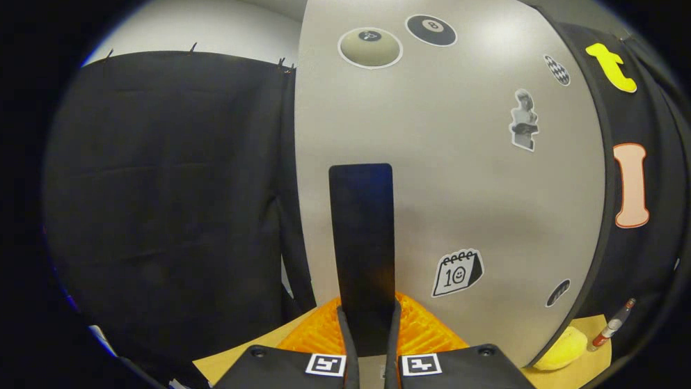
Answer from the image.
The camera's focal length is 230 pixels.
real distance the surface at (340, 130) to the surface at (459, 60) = 120 mm.
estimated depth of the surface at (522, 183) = 143 mm.
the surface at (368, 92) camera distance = 145 mm.
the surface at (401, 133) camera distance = 147 mm.
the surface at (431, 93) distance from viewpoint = 143 mm.
